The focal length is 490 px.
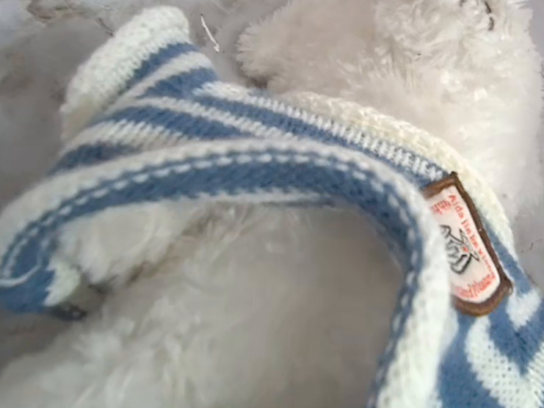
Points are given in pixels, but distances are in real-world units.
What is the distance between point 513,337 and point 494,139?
0.202 feet

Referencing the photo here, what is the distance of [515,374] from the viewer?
112 millimetres

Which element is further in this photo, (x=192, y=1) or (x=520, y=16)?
(x=192, y=1)

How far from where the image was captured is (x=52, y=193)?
0.11 meters

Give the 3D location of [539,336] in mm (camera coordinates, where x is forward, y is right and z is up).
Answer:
(122, 70, -33)

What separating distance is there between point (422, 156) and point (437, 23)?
0.04m

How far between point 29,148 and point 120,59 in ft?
0.19

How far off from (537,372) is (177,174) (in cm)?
9.6

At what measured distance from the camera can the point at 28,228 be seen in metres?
0.11

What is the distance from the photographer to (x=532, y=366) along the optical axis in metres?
0.12

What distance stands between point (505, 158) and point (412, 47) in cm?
4.8

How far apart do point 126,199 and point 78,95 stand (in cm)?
3.7

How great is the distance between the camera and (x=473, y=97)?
14.5 cm

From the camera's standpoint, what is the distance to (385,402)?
0.08 m

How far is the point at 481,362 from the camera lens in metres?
0.11

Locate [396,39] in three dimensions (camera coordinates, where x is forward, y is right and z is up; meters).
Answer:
(0.147, 0.039, 0.048)

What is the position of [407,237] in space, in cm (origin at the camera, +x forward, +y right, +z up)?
(9.6, 2.7, -0.6)

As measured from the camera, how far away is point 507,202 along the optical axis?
158mm

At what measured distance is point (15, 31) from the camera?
0.612 ft
